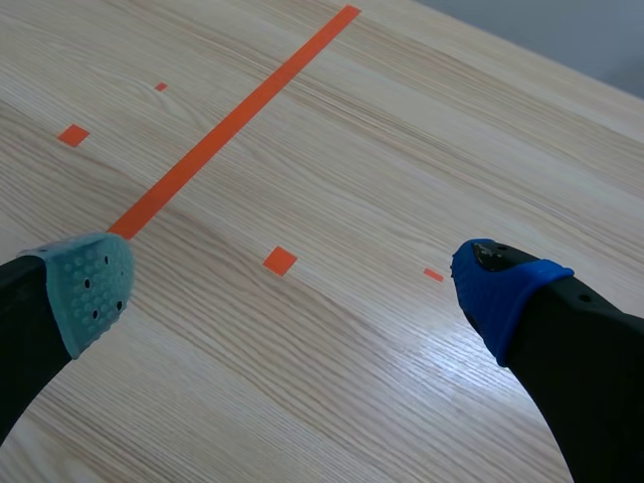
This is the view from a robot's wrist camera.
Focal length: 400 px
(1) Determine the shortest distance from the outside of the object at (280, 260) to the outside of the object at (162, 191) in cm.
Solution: 10 centimetres
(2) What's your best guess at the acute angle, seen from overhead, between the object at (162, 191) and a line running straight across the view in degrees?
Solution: 58 deg
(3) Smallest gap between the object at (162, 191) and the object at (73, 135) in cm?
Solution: 8 centimetres
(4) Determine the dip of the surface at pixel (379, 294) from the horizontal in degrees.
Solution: 0 deg
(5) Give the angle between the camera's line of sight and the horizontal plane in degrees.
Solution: 62 deg
